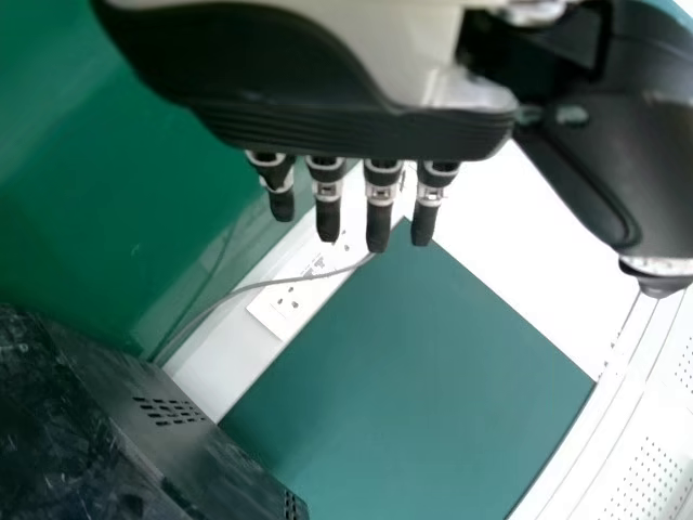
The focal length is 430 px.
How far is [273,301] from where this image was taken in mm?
529

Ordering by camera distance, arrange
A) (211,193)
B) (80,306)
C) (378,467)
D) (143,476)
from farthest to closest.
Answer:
(378,467) → (211,193) → (80,306) → (143,476)

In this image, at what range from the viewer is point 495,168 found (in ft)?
2.126

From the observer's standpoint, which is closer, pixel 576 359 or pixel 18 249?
pixel 18 249

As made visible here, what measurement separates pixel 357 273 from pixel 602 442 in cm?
45.9

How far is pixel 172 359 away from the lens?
47.3 cm

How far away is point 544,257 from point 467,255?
0.428ft

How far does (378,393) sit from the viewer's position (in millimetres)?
528

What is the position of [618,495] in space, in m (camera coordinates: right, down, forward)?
(0.417, 0.396, 0.530)

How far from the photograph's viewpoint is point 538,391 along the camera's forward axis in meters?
0.560

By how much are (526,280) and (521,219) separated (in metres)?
0.095

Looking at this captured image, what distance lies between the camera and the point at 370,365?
53.6 cm

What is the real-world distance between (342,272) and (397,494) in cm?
30.4

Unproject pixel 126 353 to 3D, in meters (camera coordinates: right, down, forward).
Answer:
(-0.204, 0.094, 0.337)

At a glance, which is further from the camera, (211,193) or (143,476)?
(211,193)

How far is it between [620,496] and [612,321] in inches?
11.46

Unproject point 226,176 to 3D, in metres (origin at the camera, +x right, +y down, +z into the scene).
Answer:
(-0.107, -0.059, 0.338)

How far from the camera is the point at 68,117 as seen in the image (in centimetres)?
16.9

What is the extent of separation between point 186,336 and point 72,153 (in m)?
0.331

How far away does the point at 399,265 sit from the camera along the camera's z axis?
0.578m

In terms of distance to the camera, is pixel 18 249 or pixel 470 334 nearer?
pixel 18 249

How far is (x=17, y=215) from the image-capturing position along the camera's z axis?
0.561ft

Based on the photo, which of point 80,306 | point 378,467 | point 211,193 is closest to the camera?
point 80,306
